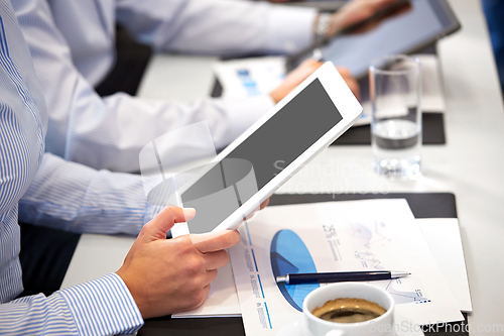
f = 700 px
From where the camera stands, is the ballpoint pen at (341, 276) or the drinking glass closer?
The ballpoint pen
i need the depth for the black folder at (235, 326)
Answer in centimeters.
65.6 cm
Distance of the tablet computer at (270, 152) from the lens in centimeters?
71.1 cm
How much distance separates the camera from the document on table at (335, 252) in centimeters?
72.6 cm
